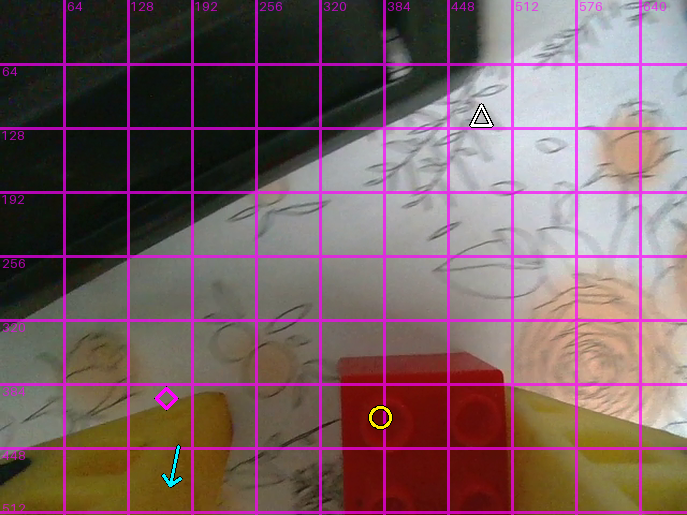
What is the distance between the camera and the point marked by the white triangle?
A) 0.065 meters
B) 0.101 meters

B

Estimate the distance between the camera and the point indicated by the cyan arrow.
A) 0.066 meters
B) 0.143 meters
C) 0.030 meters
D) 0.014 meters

A

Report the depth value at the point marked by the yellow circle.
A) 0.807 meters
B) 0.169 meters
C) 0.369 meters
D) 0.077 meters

D

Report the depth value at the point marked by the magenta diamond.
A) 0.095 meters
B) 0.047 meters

A

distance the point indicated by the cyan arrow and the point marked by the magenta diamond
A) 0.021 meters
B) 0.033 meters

B

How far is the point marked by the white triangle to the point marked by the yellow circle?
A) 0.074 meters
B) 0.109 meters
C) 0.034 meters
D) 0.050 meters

A

